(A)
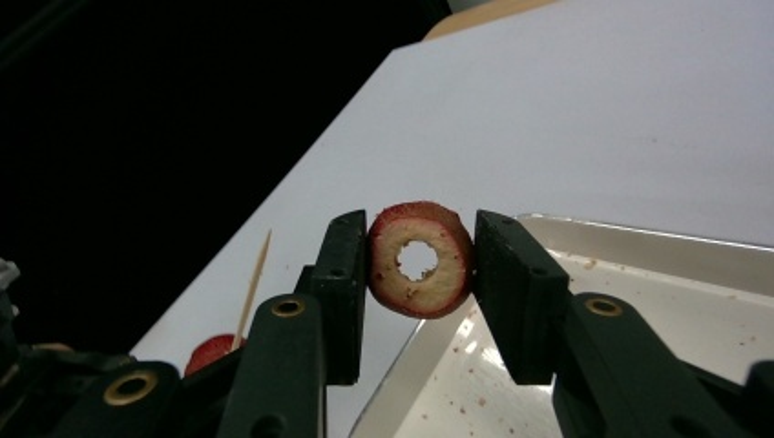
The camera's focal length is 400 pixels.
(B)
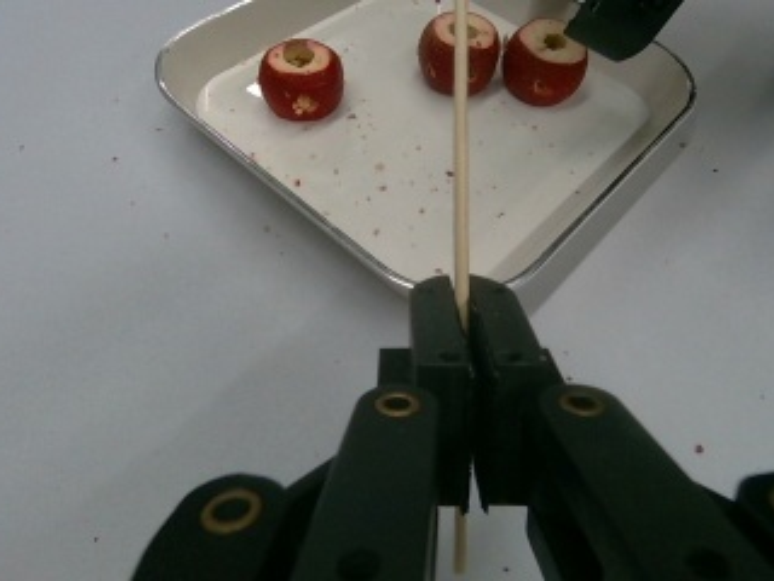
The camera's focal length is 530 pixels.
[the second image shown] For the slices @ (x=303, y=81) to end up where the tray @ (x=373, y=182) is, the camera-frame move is 0.02 m to the right, 0.03 m down and 0.00 m back.
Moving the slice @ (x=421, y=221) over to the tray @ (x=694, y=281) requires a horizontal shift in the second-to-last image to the right.
